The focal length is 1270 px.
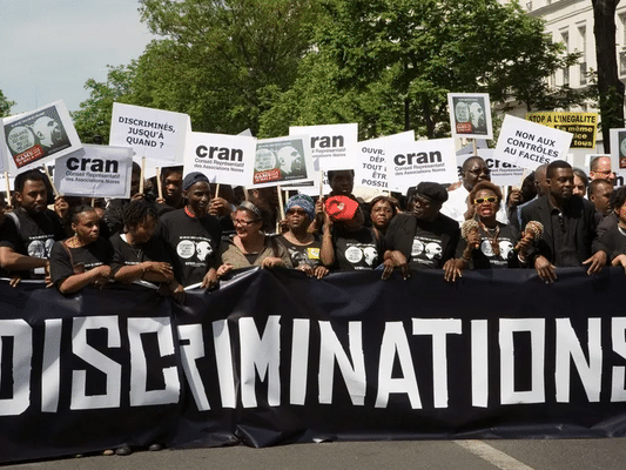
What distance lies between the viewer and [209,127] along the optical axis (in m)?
57.0

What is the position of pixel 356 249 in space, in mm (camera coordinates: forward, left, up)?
(8791, -300, -101)

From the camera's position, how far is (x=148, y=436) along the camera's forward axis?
825cm

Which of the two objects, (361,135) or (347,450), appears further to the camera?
(361,135)

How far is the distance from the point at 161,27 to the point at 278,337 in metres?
50.6

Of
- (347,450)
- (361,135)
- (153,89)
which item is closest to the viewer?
(347,450)

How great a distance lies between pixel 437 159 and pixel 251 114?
42.8 m

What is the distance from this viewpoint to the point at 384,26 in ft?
109

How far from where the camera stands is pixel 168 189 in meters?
10.9

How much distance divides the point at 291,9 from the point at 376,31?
22951 mm

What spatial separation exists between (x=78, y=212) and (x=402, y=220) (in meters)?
2.21

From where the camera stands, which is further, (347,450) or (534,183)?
(534,183)

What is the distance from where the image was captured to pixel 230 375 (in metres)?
8.37

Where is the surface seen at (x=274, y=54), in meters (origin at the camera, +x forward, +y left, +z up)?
(56.46, 1.72, 7.99)

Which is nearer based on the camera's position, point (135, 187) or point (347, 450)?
point (347, 450)

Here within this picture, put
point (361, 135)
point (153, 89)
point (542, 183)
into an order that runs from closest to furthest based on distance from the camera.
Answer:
1. point (542, 183)
2. point (361, 135)
3. point (153, 89)

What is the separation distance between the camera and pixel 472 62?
32.7m

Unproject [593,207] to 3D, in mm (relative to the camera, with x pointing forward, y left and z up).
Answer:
(9474, -2084, 205)

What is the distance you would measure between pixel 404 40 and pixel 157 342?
25743 millimetres

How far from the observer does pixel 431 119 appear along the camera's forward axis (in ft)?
117

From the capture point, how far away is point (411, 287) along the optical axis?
8.54m

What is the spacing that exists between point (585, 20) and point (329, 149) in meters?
45.5

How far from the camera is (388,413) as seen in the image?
8464 millimetres
